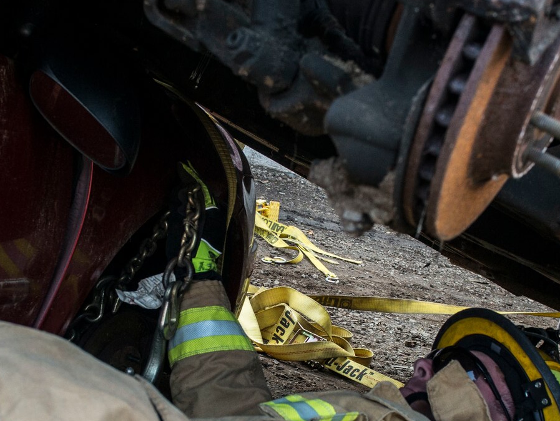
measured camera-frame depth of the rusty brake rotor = 1.0 meters
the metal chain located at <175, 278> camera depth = 1.6 meters
